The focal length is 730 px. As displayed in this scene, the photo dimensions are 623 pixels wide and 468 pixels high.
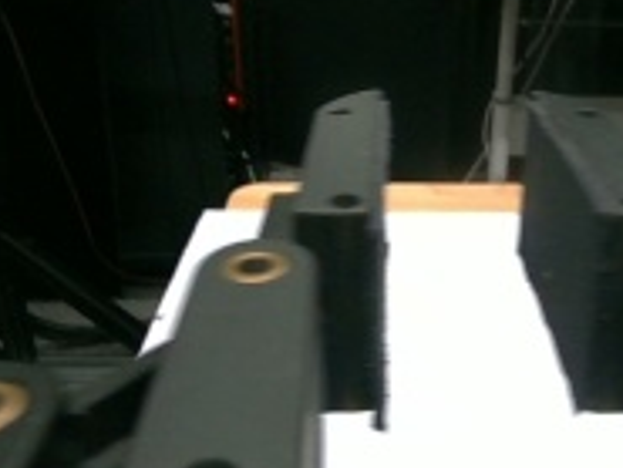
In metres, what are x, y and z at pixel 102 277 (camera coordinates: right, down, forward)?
(-0.427, 0.088, 1.596)

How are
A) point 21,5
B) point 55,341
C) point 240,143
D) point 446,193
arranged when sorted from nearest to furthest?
point 446,193 < point 21,5 < point 55,341 < point 240,143

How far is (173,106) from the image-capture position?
1.56 m

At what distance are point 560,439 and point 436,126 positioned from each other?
1.85 meters

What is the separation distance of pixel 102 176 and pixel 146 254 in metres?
0.23

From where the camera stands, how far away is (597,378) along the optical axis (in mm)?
86

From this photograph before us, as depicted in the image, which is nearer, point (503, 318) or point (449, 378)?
point (449, 378)

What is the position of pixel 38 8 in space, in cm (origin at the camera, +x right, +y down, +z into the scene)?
(-49.1, -41.3, 137.6)

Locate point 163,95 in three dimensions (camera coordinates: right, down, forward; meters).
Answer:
(-0.301, -0.287, 1.547)

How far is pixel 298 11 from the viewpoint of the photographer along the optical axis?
2034mm

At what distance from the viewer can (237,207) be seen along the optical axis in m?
0.56

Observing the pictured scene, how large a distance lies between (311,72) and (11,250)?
39.11 inches

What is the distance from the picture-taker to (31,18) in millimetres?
1374

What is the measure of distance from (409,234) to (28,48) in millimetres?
1152

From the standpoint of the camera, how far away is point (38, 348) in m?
1.59

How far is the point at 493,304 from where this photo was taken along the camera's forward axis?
1.208 ft

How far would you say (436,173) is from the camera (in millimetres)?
2126

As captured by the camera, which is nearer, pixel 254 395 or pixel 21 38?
pixel 254 395

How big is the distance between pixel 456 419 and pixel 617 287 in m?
0.22

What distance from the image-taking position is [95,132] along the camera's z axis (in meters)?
1.50

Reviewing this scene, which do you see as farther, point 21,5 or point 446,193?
point 21,5

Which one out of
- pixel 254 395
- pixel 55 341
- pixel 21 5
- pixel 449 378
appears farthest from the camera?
pixel 55 341

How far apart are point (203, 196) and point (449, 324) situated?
1.34m
